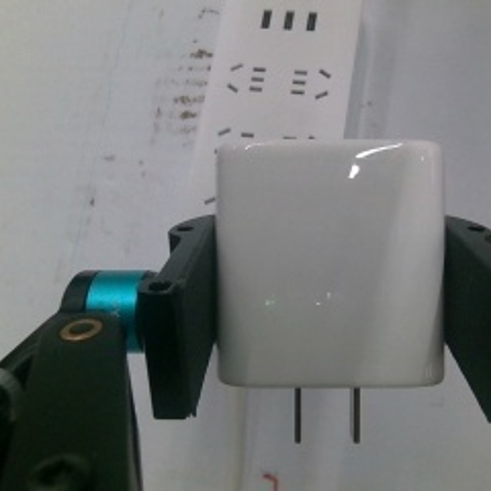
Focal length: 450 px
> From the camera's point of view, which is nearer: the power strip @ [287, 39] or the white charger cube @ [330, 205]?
The white charger cube.
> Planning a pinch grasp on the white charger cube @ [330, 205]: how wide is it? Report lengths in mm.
48 millimeters.
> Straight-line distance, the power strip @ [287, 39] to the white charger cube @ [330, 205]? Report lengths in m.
0.209 meters.
